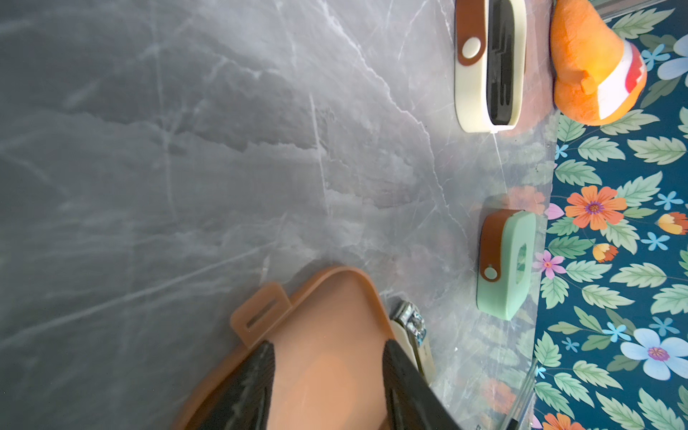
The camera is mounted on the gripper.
Question: How far apart are the jaw tips and the mint case located at (x=506, y=264)?
A) 40 cm
B) 13 cm
C) 7 cm
D) 23 cm
Answer: D) 23 cm

